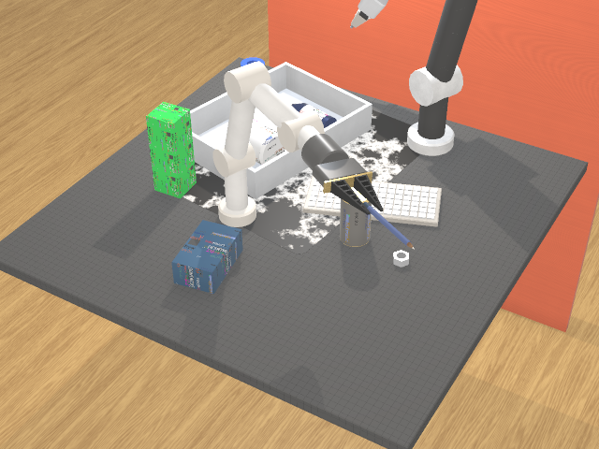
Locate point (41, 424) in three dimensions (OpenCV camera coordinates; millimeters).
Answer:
(-699, 541, 2635)

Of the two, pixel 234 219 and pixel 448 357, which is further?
pixel 234 219

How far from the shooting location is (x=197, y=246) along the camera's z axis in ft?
6.569

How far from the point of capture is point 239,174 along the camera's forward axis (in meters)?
2.072

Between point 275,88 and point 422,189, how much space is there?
558mm

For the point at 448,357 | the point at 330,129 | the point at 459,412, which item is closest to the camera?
the point at 448,357

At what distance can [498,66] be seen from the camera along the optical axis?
2.515 m

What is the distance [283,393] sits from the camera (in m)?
1.780

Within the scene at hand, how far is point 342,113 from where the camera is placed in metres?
2.479

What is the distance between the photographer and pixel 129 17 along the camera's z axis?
448.2 cm

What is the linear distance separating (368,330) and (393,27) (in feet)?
3.409

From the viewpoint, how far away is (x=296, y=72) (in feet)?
8.311

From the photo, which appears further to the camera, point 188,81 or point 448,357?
point 188,81

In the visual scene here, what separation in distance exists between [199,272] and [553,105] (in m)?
1.085

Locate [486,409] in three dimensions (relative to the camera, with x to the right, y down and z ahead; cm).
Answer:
(51.2, 50.7, 266.9)

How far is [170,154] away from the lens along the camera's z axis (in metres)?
2.154

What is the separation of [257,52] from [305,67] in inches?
55.35
